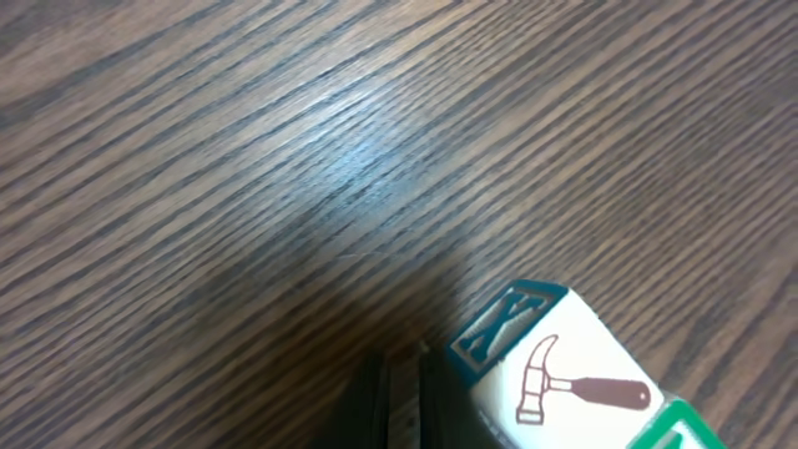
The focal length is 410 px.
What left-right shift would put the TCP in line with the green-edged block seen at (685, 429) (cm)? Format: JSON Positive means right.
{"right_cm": 5.6}
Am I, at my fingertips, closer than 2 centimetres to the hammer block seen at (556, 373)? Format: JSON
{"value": false}
